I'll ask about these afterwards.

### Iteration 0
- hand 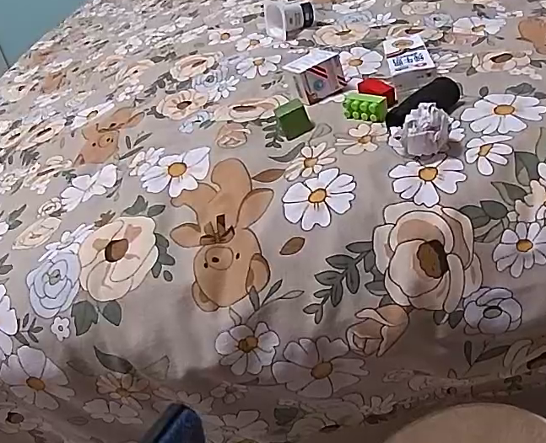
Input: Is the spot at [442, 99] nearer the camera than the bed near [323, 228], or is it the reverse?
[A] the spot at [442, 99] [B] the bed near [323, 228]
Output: [B]
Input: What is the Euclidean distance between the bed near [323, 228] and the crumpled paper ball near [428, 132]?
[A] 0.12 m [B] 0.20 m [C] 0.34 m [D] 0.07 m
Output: [A]
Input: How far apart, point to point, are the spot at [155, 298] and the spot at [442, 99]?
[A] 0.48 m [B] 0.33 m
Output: [B]
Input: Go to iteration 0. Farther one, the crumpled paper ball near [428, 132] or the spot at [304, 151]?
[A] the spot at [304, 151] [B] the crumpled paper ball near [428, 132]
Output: [A]
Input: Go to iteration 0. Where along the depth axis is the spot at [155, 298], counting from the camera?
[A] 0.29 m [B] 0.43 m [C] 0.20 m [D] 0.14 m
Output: [B]

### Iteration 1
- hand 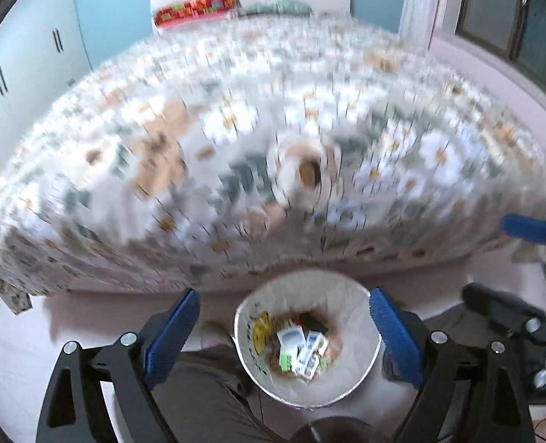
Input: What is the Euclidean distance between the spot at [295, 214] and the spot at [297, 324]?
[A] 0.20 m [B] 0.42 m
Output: [B]
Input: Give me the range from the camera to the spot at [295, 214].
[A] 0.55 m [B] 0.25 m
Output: [B]

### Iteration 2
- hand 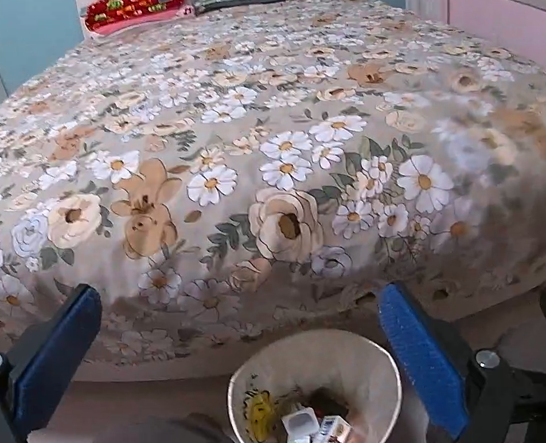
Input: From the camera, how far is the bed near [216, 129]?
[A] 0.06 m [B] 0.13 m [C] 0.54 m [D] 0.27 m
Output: [C]
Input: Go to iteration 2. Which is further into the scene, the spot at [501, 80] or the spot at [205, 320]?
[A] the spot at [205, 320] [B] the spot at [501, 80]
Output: [B]
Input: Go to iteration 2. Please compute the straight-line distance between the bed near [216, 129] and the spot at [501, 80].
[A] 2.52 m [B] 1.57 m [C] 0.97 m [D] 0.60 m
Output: [D]
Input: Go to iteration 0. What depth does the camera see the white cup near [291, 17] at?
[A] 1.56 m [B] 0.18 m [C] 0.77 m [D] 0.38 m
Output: [C]
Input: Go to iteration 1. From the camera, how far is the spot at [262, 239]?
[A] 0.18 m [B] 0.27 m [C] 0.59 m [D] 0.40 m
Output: [B]
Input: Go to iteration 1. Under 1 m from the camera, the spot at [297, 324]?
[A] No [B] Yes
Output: [B]
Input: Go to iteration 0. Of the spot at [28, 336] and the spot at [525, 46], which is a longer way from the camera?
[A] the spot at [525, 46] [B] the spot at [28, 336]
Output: [A]
